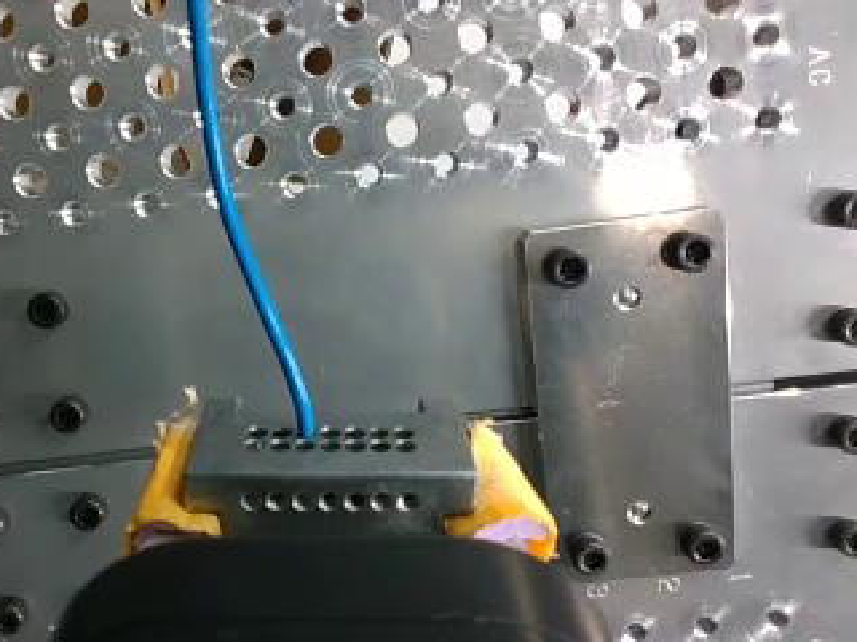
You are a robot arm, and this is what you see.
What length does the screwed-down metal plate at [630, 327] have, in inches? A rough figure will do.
4 inches

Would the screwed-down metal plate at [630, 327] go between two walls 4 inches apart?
yep

